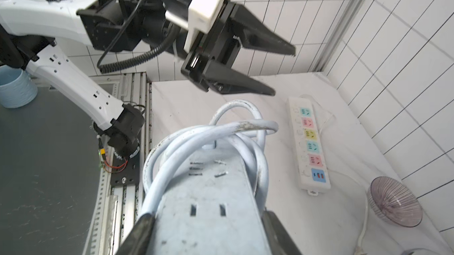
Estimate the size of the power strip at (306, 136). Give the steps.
Actual size ≈ 30.4 cm
Edge pixels: (300, 97), (316, 195)
Size in pixels = √((316 − 300)² + (195 − 97)²) = 99 px
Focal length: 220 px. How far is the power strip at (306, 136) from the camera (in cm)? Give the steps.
Depth = focal length × actual size ÷ size in pixels = 220 × 30.4 ÷ 99 = 67.6 cm
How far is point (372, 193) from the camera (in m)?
0.57
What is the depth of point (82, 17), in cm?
33.2
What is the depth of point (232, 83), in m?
0.27
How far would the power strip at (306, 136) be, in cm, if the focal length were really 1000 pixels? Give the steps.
Depth = focal length × actual size ÷ size in pixels = 1000 × 30.4 ÷ 99 = 307.1 cm
